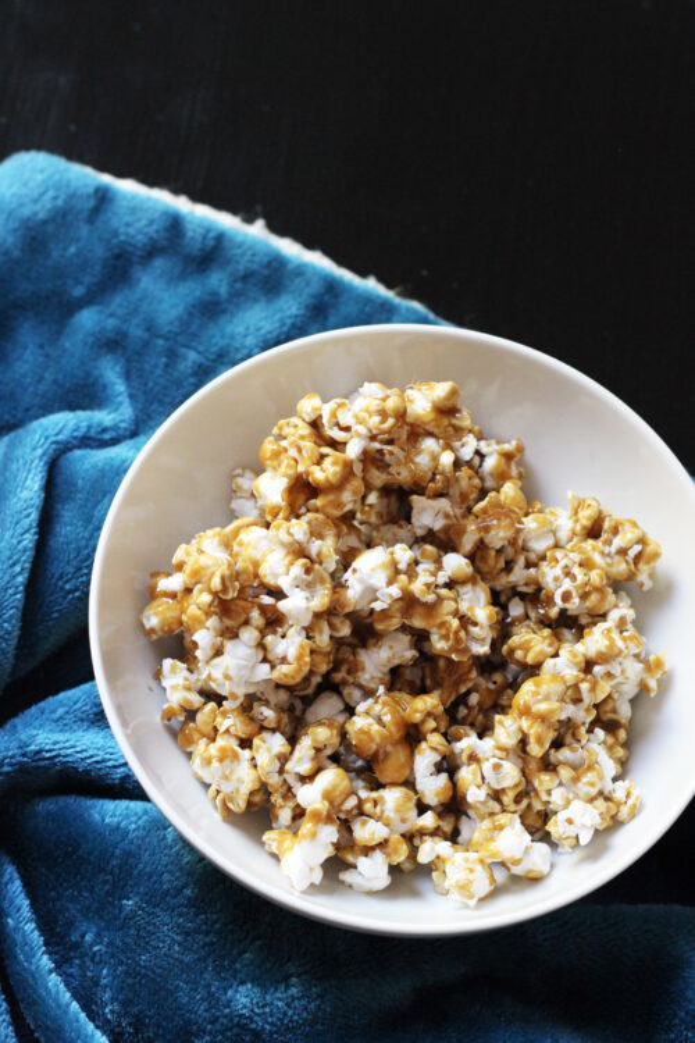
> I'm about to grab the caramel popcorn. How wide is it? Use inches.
About 7.1 inches
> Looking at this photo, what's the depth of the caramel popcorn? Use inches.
About 26.2 inches
